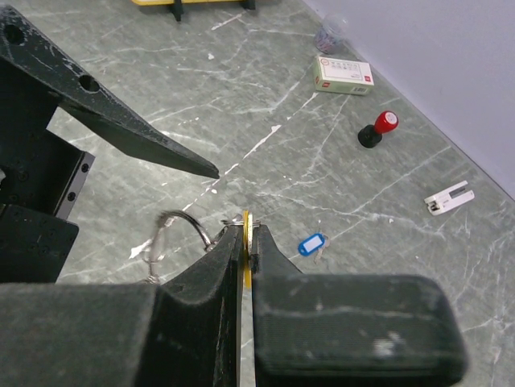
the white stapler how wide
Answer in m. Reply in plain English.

Around 0.036 metres, I'd say.

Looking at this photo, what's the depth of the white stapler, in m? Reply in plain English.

Maybe 0.592 metres.

